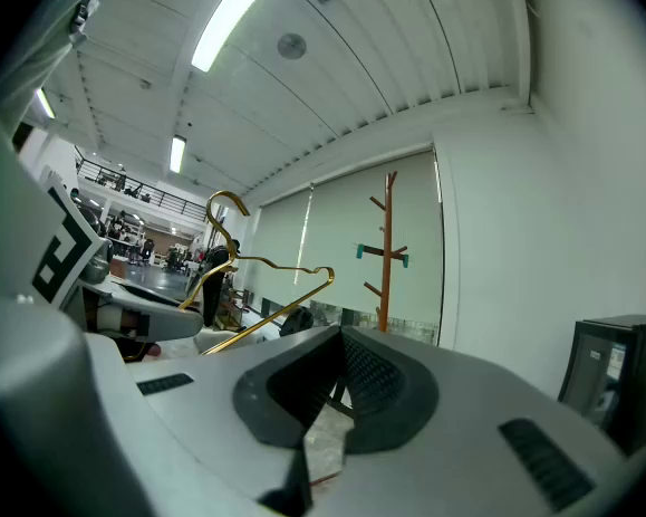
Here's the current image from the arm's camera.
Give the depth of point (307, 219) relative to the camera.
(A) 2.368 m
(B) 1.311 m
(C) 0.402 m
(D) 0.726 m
(A)
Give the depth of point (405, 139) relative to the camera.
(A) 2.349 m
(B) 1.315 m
(B)
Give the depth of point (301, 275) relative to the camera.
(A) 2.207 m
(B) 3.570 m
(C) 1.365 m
(A)
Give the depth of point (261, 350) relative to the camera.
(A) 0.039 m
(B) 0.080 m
(B)
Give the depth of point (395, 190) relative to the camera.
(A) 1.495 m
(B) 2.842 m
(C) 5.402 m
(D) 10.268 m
(A)
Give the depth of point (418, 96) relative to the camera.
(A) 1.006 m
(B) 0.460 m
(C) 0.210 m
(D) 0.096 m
(A)
